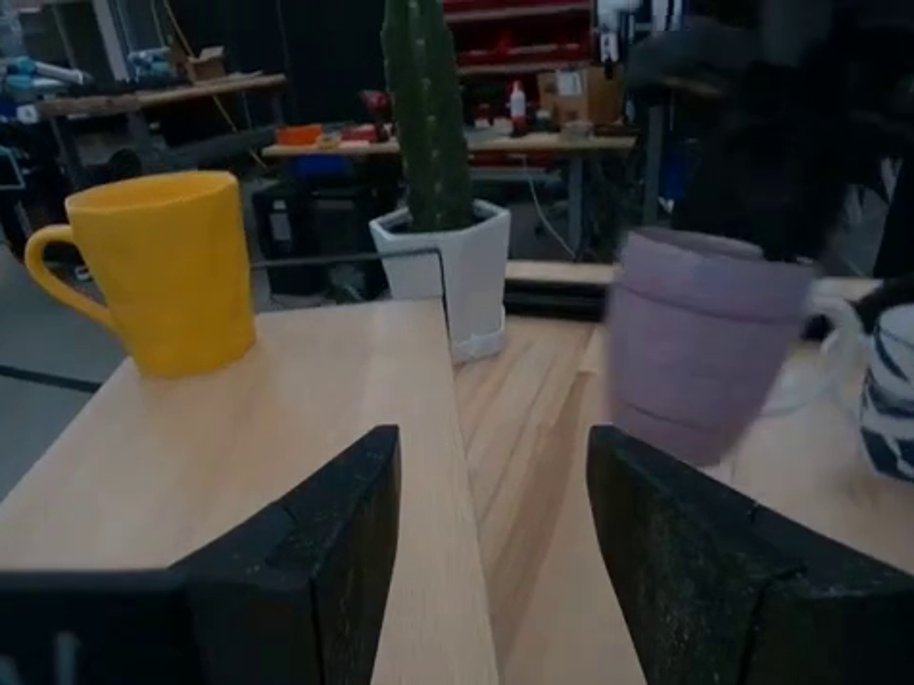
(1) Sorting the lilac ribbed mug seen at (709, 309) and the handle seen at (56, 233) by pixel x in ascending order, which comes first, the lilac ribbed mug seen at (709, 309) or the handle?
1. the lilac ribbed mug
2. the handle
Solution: 2
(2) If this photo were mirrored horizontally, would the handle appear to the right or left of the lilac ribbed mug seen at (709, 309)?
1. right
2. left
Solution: 1
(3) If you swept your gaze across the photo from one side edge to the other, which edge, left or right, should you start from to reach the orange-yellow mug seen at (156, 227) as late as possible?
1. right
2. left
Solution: 1
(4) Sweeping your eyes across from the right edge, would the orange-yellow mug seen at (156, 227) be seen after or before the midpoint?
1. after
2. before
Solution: 1
